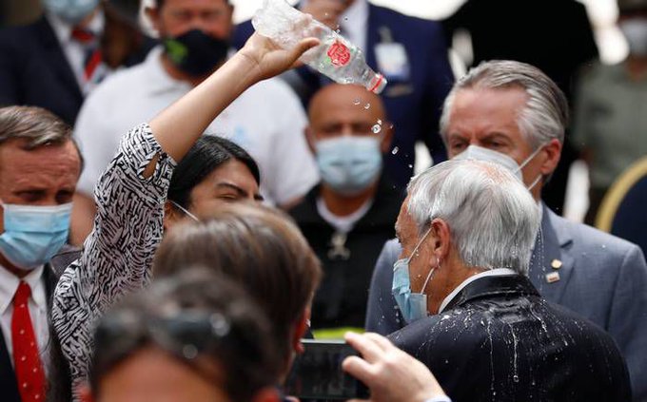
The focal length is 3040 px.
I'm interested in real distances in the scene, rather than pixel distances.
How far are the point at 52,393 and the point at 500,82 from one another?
10.7 ft

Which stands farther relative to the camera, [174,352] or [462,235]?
[462,235]

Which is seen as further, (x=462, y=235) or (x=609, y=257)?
(x=609, y=257)

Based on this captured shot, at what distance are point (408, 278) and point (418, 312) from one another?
10cm

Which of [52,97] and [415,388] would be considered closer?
[415,388]

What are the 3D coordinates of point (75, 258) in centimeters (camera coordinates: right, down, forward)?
(-74, 17, 912)

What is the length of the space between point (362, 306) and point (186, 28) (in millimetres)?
2061

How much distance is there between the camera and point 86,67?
15.4 m

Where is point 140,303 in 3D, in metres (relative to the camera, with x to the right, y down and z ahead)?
(-0.29, 0.16, 4.86)

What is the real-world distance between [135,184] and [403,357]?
148cm

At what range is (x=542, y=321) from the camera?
25.8ft

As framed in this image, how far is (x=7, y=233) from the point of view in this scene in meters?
9.52

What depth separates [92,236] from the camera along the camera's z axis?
767 centimetres

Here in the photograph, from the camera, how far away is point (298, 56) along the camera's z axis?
25.6 ft

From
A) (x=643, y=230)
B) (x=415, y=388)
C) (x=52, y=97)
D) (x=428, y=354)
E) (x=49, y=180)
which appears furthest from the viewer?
(x=52, y=97)

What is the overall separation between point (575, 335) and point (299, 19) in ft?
3.74

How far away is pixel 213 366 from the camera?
478cm

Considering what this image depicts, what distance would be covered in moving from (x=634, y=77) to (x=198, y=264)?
35.4 feet

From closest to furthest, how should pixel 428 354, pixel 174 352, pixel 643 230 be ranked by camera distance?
pixel 174 352 → pixel 428 354 → pixel 643 230

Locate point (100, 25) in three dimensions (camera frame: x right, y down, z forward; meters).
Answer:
(-1.16, -0.91, 15.78)

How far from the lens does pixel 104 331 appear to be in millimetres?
4883

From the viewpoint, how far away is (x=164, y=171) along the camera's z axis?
7.31 meters

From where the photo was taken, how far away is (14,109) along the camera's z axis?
9.66m
